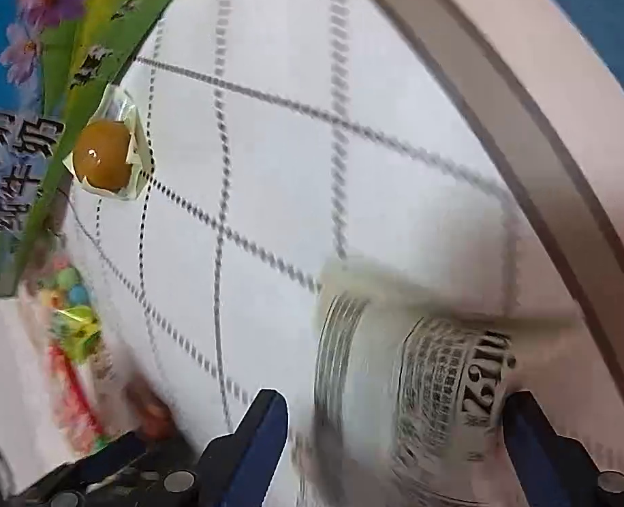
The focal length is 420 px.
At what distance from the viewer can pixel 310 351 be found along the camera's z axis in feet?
0.515

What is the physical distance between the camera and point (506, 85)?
0.364 ft

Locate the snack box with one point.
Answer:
(29, 113)

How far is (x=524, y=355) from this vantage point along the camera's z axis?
0.107 meters

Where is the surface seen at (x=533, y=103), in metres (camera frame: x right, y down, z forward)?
(0.064, -0.047, 0.108)

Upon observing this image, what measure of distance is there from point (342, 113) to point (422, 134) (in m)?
0.031

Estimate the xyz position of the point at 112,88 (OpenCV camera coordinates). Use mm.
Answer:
(-134, -107, 237)

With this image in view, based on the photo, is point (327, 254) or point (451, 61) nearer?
point (451, 61)

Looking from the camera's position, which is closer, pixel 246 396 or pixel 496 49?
pixel 496 49

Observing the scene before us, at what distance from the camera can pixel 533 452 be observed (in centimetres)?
8.1

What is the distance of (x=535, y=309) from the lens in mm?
109

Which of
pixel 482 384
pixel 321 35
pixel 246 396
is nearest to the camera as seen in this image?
pixel 482 384

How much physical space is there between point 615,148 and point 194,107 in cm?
17.8

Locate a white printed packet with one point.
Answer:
[424, 399]

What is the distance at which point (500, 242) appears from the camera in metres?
0.114

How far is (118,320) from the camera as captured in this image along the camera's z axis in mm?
252

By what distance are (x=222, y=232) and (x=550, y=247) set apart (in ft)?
0.432

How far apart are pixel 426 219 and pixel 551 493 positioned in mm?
87

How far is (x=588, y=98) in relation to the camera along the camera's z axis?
98 mm
